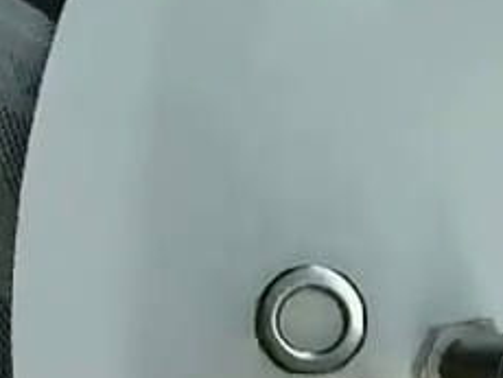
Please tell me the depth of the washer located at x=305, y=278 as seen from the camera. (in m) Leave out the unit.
0.153

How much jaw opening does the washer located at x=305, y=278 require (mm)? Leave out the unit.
36

